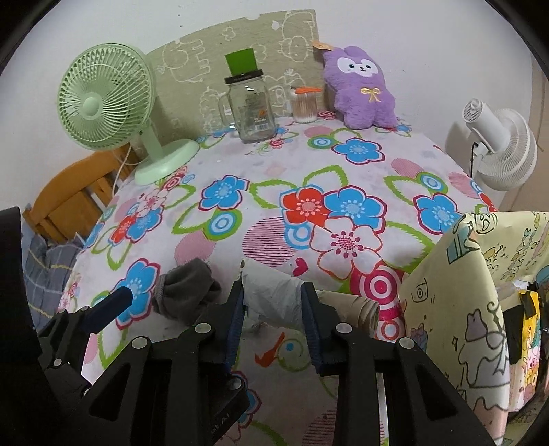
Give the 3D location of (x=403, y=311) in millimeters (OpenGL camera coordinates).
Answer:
(94, -55, -125)

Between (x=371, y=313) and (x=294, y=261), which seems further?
(x=294, y=261)

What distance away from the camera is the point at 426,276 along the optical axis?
0.10 m

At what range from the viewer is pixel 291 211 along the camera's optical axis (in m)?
0.24

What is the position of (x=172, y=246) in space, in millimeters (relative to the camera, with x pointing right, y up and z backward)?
(-124, -13, -240)

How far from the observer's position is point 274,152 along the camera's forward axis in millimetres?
343

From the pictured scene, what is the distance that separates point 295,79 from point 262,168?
0.30m

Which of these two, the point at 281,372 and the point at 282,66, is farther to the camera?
the point at 282,66

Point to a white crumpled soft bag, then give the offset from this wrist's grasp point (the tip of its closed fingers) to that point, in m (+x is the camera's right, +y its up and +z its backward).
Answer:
(274, 298), offset (0.000, 0.001, 0.014)

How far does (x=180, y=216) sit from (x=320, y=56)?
0.47 metres

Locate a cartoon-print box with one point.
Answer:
(473, 308)

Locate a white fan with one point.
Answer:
[497,143]

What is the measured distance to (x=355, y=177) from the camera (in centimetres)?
25.6

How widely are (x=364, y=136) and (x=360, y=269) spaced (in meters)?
0.28

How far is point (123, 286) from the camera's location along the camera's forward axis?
0.472 feet

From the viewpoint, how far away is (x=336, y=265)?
181 millimetres

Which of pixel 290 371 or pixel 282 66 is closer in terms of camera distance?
pixel 290 371

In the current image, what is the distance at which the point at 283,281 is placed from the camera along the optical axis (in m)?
0.12

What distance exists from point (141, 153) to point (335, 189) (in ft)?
1.87

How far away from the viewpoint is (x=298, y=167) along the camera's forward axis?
296 millimetres
